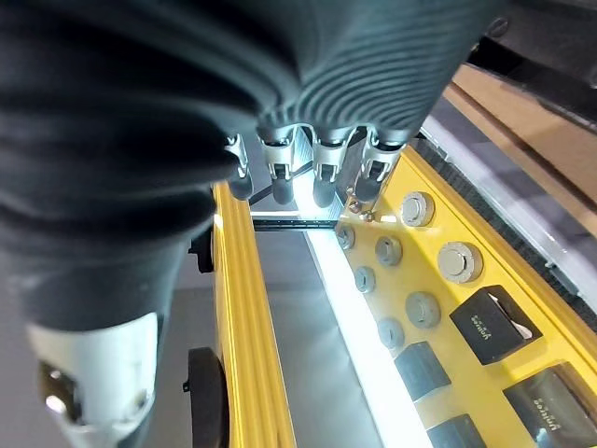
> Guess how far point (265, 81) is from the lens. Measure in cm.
6.8 centimetres
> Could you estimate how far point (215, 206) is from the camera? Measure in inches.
3.5 inches
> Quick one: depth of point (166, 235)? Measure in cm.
7.4 centimetres
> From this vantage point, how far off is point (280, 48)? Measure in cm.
6.2 centimetres
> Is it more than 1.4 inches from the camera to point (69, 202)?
yes
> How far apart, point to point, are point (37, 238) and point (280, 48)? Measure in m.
0.066 metres
